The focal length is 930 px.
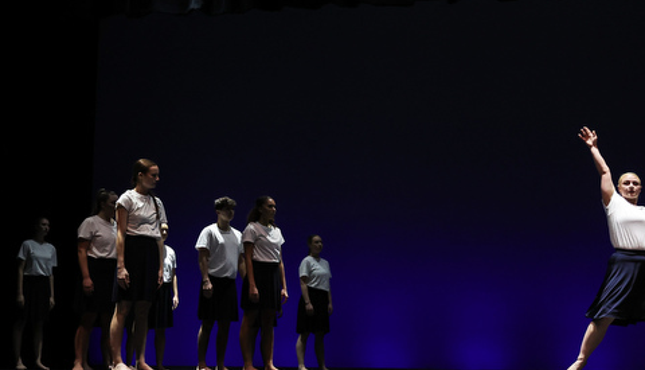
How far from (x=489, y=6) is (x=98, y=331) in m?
5.21

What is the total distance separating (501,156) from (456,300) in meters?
1.45

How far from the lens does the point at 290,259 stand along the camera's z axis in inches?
367

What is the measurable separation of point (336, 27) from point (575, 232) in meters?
3.13

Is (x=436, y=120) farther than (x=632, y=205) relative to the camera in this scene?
Yes

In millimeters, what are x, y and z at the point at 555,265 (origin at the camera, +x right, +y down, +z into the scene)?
(2175, 750, 8731)

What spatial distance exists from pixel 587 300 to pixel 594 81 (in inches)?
81.9

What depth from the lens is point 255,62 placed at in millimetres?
9586

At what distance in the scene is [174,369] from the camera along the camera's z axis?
349 inches

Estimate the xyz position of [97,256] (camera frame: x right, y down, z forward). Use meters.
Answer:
(-1.68, 0.53, 6.88)

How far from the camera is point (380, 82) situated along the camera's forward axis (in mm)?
9329

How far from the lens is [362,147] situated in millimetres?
9263

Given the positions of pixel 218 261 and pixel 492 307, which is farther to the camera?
pixel 492 307

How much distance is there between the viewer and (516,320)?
8.71 meters

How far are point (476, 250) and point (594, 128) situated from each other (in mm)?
1611

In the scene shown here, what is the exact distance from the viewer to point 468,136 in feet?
29.7

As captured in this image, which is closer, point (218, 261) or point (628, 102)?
point (218, 261)

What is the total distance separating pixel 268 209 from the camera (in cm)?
700

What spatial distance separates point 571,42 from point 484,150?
1.35m

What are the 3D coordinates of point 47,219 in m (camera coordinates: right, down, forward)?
(-2.48, 0.31, 8.30)

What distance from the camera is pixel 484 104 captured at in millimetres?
9089
